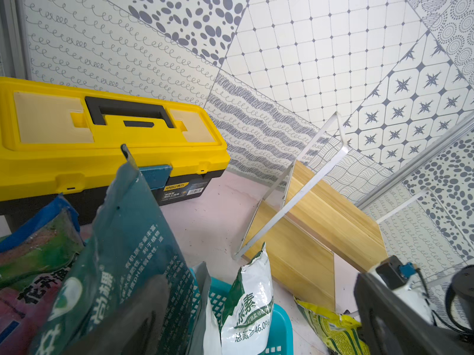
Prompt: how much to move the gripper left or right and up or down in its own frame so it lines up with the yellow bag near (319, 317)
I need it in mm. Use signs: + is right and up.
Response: 118, -341

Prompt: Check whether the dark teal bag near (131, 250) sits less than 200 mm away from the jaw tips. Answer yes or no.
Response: yes

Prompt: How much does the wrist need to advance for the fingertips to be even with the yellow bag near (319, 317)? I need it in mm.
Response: 175

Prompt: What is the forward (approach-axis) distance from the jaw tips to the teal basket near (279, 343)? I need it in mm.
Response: 115

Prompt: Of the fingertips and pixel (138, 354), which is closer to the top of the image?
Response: the fingertips

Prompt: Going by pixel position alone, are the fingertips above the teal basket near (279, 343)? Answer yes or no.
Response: yes

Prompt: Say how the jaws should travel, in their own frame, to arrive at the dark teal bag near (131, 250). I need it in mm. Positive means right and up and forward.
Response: -101, -32, 50

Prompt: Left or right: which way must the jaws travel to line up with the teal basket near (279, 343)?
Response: right

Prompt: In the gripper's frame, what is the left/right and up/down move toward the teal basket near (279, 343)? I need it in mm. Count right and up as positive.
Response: 31, -302

